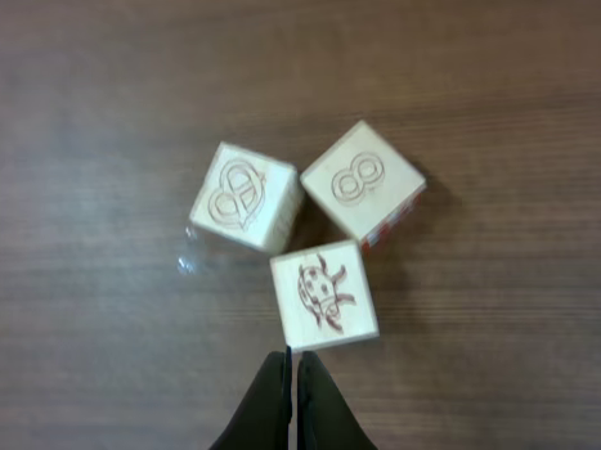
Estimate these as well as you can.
**Q: distance between the ladybug cube near <321, 284> and the pretzel cube near <250, 198>? I need it in inches.**
1.5

**Do you know how wide the ladybug cube near <321, 284> is? I need it in inches.**
1.2

